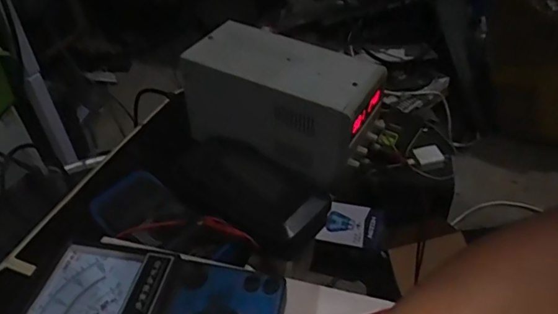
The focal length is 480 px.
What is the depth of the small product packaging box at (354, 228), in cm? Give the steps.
Endpoints: (316, 235), (381, 247)
Physical size ≈ 12.4 cm
Size in pixels = √((381 − 316)² + (247 − 235)²) = 66 px
Depth = focal length × physical size ÷ size in pixels = 480 × 12.4 ÷ 66 = 90.2 cm
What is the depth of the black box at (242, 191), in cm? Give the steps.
Endpoints: (186, 150), (315, 236)
Physical size ≈ 21.0 cm
Size in pixels = √((315 − 186)² + (236 − 150)²) = 155 px
Depth = focal length × physical size ÷ size in pixels = 480 × 21.0 ÷ 155 = 65.0 cm
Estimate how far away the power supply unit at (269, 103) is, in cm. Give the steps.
Endpoints: (179, 60), (368, 123)
Physical size ≈ 28.7 cm
Size in pixels = √((368 − 179)² + (123 − 60)²) = 199 px
Depth = focal length × physical size ÷ size in pixels = 480 × 28.7 ÷ 199 = 69.2 cm
